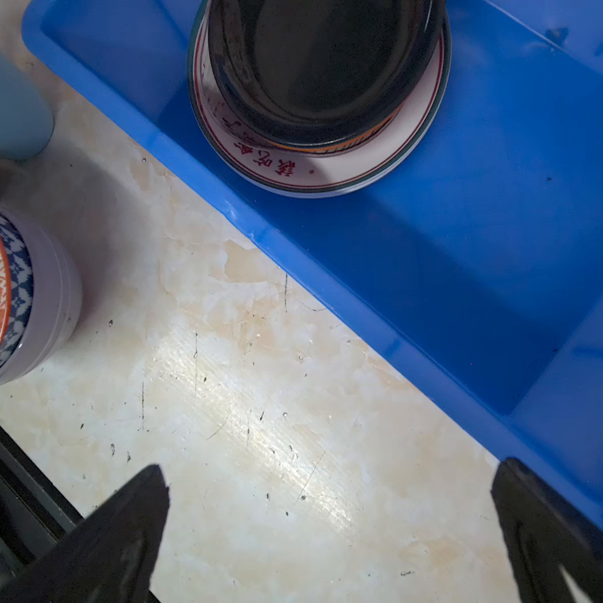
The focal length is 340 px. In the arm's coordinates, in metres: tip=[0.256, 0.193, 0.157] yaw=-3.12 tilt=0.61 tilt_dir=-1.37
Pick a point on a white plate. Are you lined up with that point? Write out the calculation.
White plate: pixel (295, 174)
Where the gripper would land if it went straight down: (353, 392)
Gap right in the image ≈ -0.036 m
Gap up in the image ≈ 0.140 m
Image right, in the arm's axes = (cos(yaw), sin(yaw)) = (cos(-3.12), sin(-3.12)) = (-1.000, -0.022)
Image up, in the arm's axes = (-sin(yaw), cos(yaw)) = (0.022, -1.000)
Move = gap right · image right + gap up · image up = -0.036 · (-1.000, -0.022) + 0.140 · (0.022, -1.000) = (0.039, -0.139) m
New position = tip + move = (0.256, 0.193) + (0.039, -0.139) = (0.295, 0.054) m
Distance to move = √(0.039² + (-0.139)²) = 0.144 m
Lined up (within 0.02 m)? 0.144 ≥ 0.02, so no
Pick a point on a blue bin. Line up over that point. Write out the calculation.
Blue bin: pixel (580, 267)
Where the gripper would land if it went straight down: (353, 392)
Gap right in the image ≈ 0.152 m
Gap up in the image ≈ 0.079 m
Image right, in the arm's axes = (cos(yaw), sin(yaw)) = (cos(-3.12), sin(-3.12)) = (-1.000, -0.022)
Image up, in the arm's axes = (-sin(yaw), cos(yaw)) = (0.022, -1.000)
Move = gap right · image right + gap up · image up = 0.152 · (-1.000, -0.022) + 0.079 · (0.022, -1.000) = (-0.150, -0.082) m
New position = tip + move = (0.256, 0.193) + (-0.150, -0.082) = (0.106, 0.111) m
Distance to move = √((-0.150)² + (-0.082)²) = 0.171 m
Lined up to begin with (within 0.02 m)? 0.171 ≥ 0.02, so no
